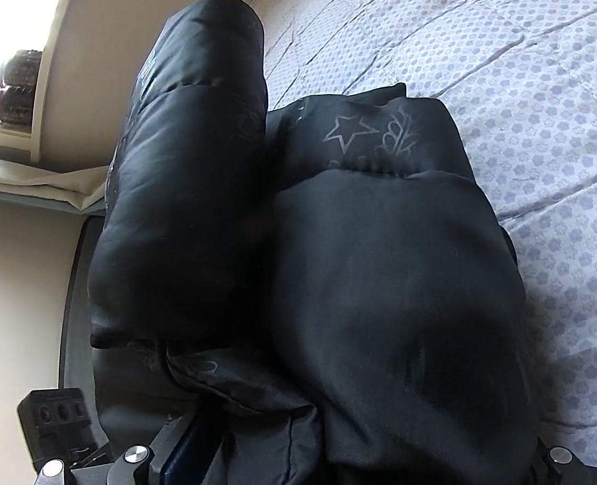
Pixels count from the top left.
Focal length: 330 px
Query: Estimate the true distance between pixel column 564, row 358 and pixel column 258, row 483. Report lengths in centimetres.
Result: roughly 9.1 centimetres
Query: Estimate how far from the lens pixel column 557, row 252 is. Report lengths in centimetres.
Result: The camera is 7.7 centimetres from pixel column 557, row 252.
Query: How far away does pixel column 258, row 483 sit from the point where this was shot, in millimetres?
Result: Approximately 68 millimetres.
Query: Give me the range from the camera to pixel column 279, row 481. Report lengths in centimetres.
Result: Roughly 6.4 centimetres from the viewpoint.
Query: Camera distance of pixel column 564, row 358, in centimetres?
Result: Depth: 6.6 centimetres.
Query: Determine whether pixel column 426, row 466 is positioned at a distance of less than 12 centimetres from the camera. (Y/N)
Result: Y.
